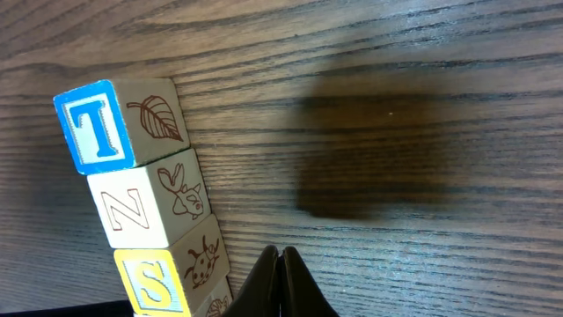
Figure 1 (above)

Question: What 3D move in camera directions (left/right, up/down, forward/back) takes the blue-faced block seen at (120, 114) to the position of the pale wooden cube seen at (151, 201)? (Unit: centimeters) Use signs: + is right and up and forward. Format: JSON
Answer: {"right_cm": 0.8, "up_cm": -2.9, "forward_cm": 0.6}

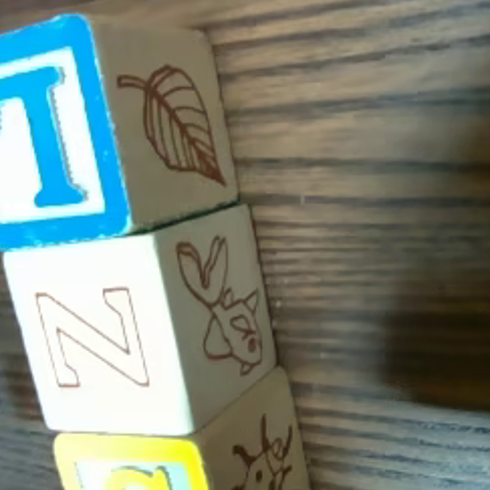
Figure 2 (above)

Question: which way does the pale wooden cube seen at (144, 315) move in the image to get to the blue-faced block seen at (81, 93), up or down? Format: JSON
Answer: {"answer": "up"}

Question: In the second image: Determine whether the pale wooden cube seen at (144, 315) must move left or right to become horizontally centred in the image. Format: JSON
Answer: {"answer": "right"}

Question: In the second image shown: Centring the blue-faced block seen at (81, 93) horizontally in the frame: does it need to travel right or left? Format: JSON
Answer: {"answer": "right"}

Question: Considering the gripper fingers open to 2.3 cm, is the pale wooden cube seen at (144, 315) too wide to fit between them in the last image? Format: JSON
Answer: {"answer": true}

